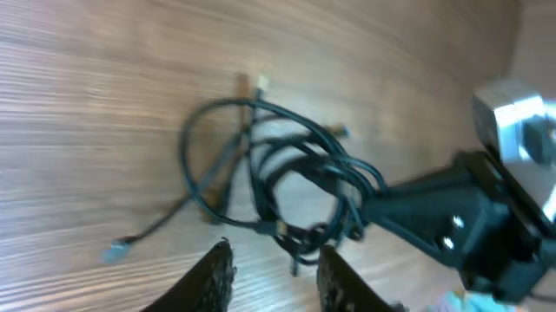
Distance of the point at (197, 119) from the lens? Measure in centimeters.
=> Its depth is about 26.4 cm.
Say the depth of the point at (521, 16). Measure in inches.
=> That's 28.3 in.
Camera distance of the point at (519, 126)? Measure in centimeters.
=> I'd estimate 16.1 cm.
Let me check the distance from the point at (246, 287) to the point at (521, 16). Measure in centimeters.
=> My estimate is 92.6 cm.
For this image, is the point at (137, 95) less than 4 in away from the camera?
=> no
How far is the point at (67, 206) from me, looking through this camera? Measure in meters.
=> It's roughly 0.214 m from the lens.
